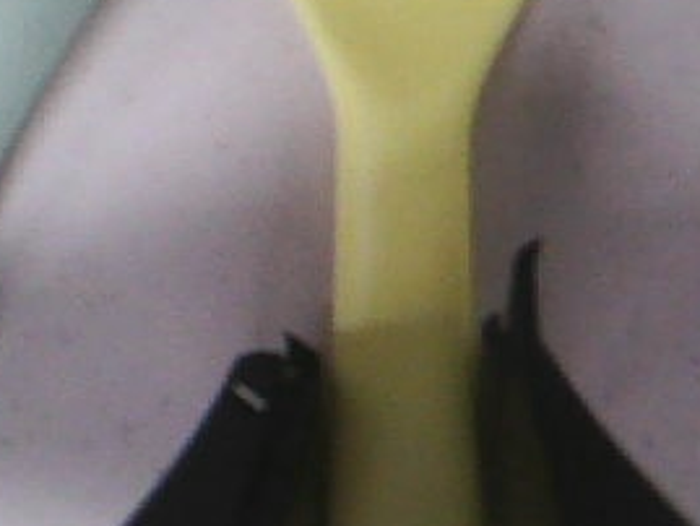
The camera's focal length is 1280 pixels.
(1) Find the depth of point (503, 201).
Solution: About 12.2 centimeters.
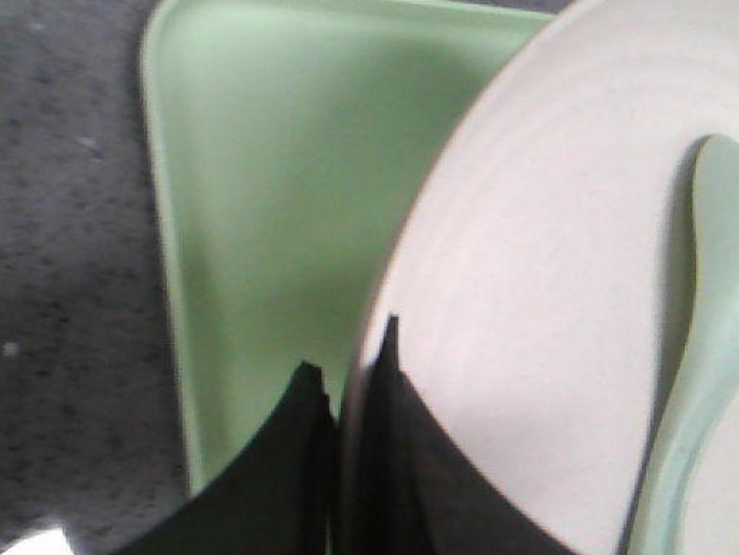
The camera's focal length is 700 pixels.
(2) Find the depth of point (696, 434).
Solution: About 19.2 centimeters.
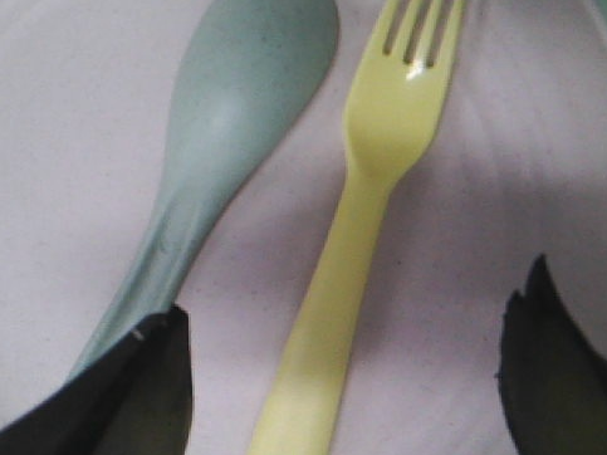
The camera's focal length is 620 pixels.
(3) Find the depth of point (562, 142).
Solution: About 15.7 centimeters.
